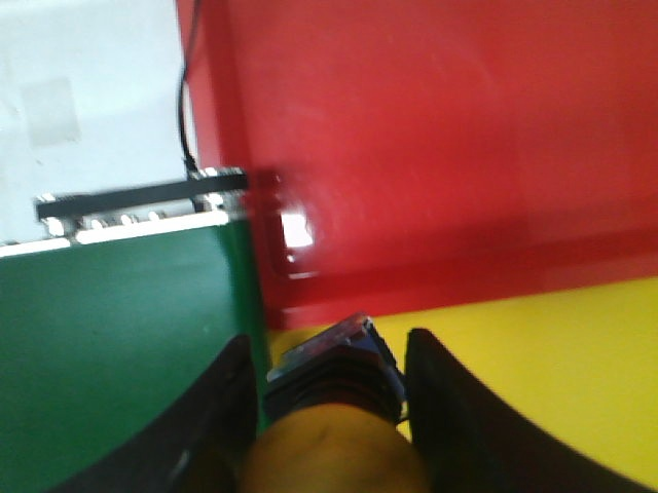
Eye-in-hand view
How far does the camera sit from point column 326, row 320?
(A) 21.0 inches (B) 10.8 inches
B
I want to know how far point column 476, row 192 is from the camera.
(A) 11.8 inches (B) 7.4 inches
A
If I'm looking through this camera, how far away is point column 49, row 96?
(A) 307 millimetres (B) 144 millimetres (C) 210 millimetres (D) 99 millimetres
A
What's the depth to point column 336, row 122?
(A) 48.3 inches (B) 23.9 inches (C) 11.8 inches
C
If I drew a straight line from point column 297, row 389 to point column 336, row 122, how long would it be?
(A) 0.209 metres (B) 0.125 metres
A
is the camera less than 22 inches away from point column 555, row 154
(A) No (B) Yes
B
